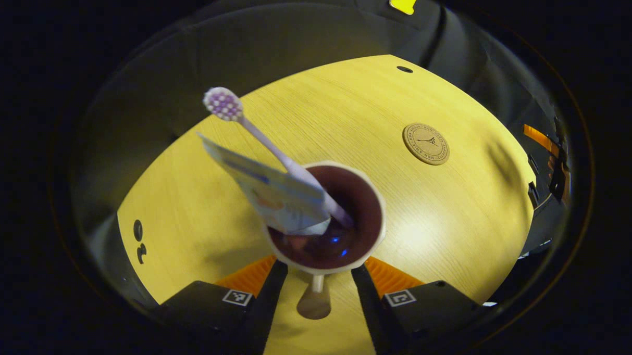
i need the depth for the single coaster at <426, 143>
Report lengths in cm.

22.3

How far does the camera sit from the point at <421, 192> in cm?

19.2

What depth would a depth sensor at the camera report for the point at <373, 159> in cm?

21.5

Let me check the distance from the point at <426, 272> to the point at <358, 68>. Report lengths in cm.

49.1

